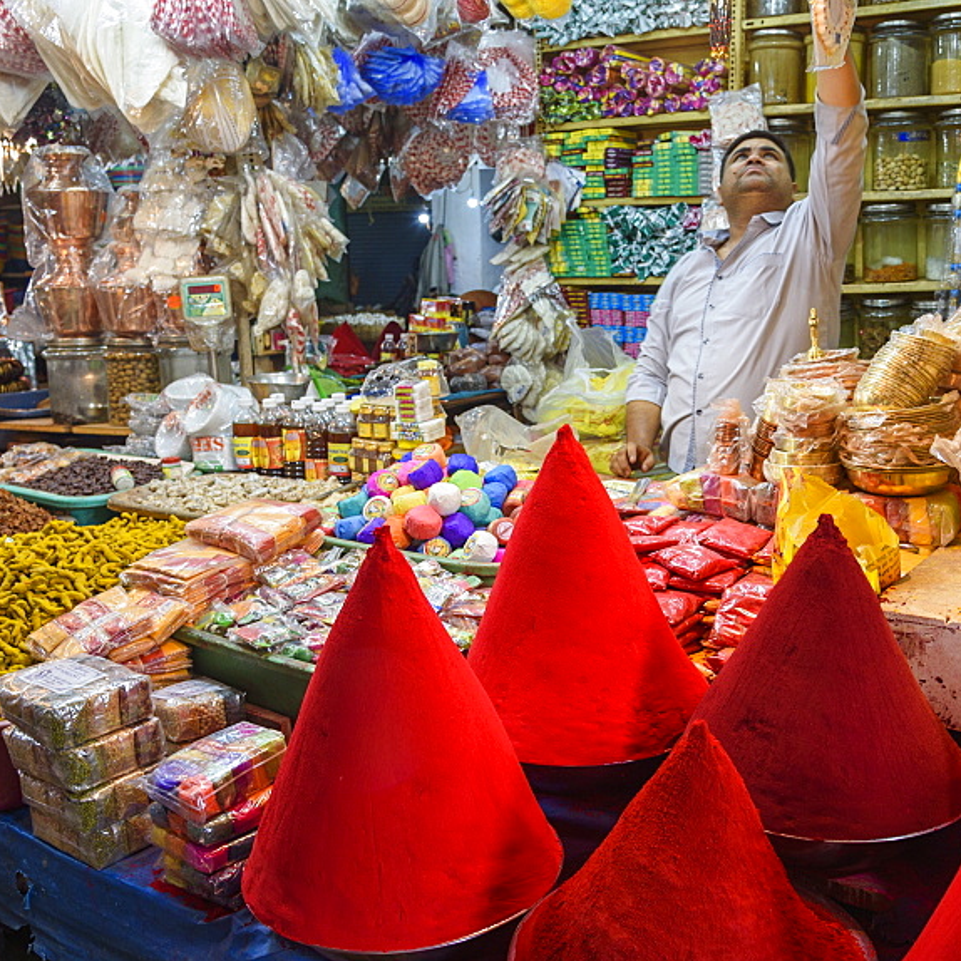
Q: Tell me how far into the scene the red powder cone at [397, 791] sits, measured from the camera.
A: From the viewpoint of this photo, the red powder cone at [397, 791] is 1.15 m away.
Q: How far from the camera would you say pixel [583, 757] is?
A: From the lens, pixel [583, 757] is about 1.42 m away.
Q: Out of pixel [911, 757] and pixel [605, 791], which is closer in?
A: Comparing how far pixel [911, 757] and pixel [605, 791] are from the camera, the nearer is pixel [911, 757].
